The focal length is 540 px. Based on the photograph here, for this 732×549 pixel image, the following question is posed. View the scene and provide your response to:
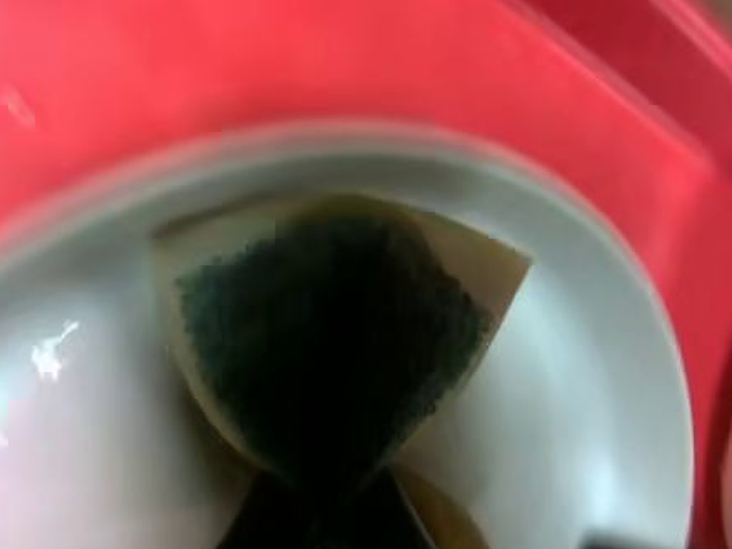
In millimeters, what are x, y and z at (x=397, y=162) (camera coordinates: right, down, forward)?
(6, -21, 104)

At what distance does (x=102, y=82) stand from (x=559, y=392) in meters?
0.119

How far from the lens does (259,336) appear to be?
79 mm

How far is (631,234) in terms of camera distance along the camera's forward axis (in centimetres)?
14.5

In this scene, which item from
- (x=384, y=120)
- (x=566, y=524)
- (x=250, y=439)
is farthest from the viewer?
(x=566, y=524)

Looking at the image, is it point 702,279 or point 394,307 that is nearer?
point 394,307

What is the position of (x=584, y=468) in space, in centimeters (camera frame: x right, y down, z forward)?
(5.7, 5.1, 14.6)

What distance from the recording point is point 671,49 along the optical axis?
0.130 m

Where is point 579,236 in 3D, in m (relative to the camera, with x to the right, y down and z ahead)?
(0.052, -0.009, 0.135)

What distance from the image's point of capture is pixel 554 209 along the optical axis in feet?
0.423

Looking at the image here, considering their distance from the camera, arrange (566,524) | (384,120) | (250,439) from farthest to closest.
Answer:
(566,524)
(384,120)
(250,439)

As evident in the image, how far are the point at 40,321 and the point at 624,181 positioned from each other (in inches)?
5.26

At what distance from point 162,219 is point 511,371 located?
3.30 inches

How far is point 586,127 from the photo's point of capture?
0.430 ft

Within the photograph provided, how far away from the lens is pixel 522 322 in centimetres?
12.5

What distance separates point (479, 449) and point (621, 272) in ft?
0.195

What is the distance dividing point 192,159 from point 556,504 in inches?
4.85

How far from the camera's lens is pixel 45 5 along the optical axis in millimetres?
74

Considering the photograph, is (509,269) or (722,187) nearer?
(509,269)

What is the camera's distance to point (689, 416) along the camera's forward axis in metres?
0.171

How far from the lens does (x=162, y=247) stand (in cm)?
8.5

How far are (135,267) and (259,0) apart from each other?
4.9 centimetres
